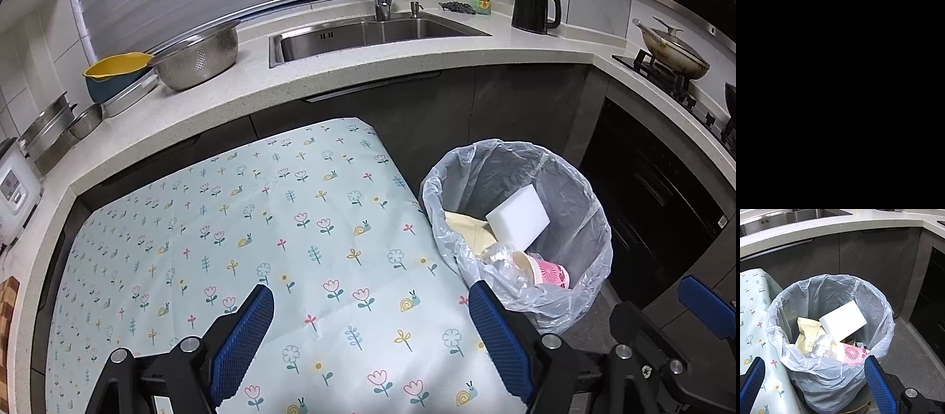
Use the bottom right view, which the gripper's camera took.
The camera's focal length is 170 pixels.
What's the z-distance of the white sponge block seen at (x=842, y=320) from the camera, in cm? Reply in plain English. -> The camera is separated from the white sponge block seen at (x=842, y=320) by 39.8 cm.
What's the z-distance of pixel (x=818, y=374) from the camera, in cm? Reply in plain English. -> The camera is separated from pixel (x=818, y=374) by 23.5 cm.
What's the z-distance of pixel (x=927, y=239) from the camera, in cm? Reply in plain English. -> The camera is separated from pixel (x=927, y=239) by 78.4 cm.
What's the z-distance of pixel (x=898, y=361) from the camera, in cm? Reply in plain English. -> The camera is separated from pixel (x=898, y=361) by 104.9 cm.
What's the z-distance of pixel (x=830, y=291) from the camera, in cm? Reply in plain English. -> The camera is separated from pixel (x=830, y=291) by 42.7 cm.
